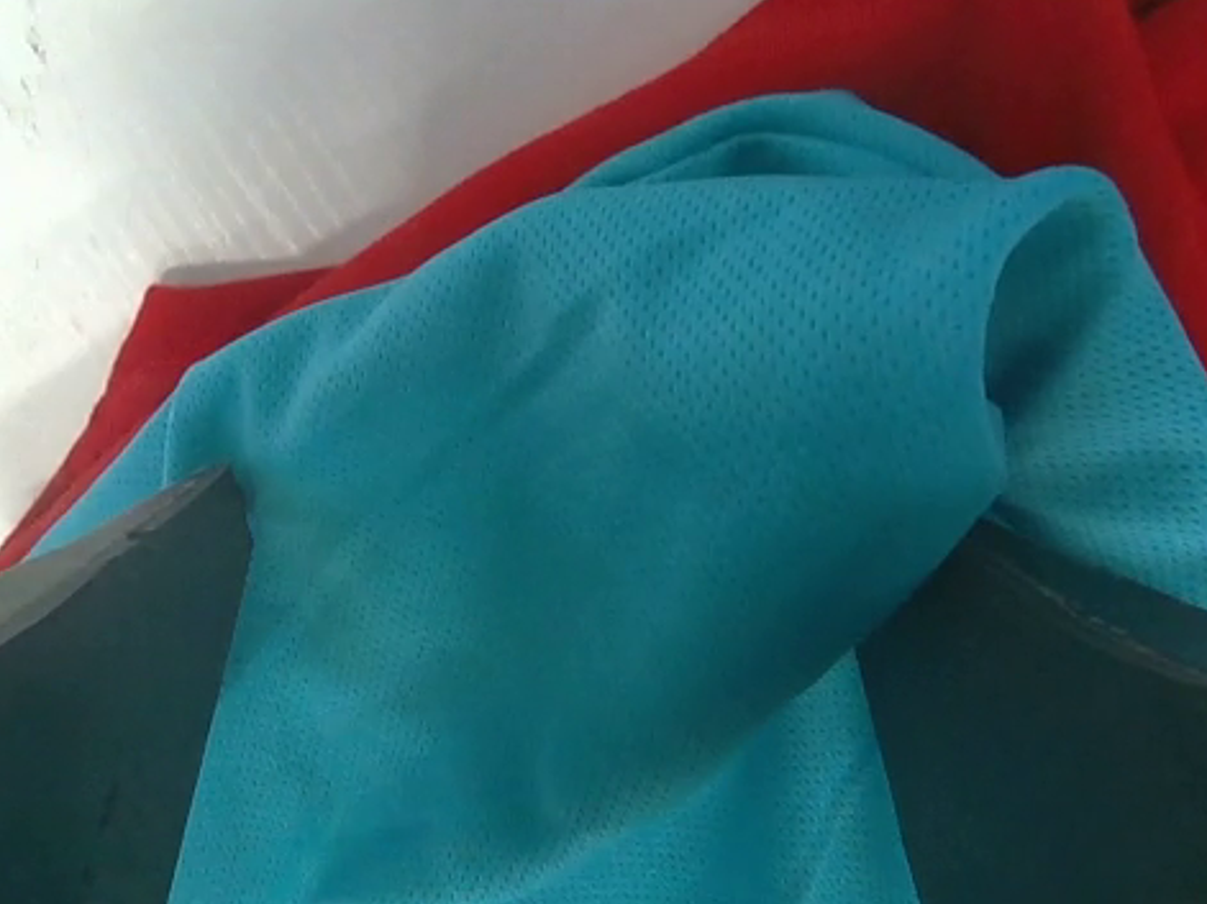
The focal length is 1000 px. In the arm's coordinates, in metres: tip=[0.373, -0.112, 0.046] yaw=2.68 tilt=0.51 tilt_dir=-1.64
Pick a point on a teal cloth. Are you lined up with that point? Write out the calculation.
Teal cloth: at (672, 508)
Where the gripper would land: (537, 482)
Error right in the picture ≈ 0.022 m
Error up in the picture ≈ 0.014 m (as if seen from straight overhead; perspective puts the point's pixel below the landing spot)
Picture right, in the arm's axes = (cos(yaw), sin(yaw)) = (cos(2.68), sin(2.68)) = (-0.895, 0.445)
Picture up, in the arm's axes = (-sin(yaw), cos(yaw)) = (-0.445, -0.895)
Move = error right × picture right + error up × picture up = 0.022 × (-0.895, 0.445) + 0.014 × (-0.445, -0.895) = (-0.026, -0.003) m
Target = tip + move = (0.373, -0.112) + (-0.026, -0.003) = (0.347, -0.115) m
Length of the move = √((-0.026)² + (-0.003)²) = 0.026 m
Lined up (within 0.02 m)? 0.026 ≥ 0.02, so no
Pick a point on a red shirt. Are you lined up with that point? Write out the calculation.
Red shirt: at (928, 21)
Where the gripper would land: (537, 482)
Error right in the picture ≈ 0.048 m
Error up in the picture ≈ 0.065 m
Picture right, in the arm's axes = (cos(yaw), sin(yaw)) = (cos(2.68), sin(2.68)) = (-0.895, 0.445)
Picture up, in the arm's axes = (-sin(yaw), cos(yaw)) = (-0.445, -0.895)
Move = error right × picture right + error up × picture up = 0.048 × (-0.895, 0.445) + 0.065 × (-0.445, -0.895) = (-0.072, -0.037) m
Target = tip + move = (0.373, -0.112) + (-0.072, -0.037) = (0.301, -0.149) m
Length of the move = √((-0.072)² + (-0.037)²) = 0.081 m
Lined up (within 0.02 m)? 0.081 ≥ 0.02, so no
